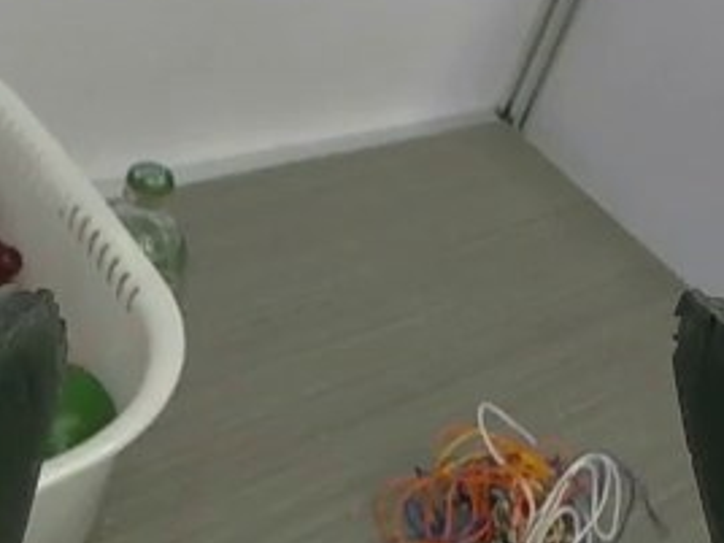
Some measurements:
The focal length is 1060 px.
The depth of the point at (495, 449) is 0.684 m.
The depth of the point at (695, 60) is 0.954 m.
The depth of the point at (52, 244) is 0.621 m.
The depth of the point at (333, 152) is 0.970 m.
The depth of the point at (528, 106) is 1.126 m.
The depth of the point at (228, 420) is 0.705 m.
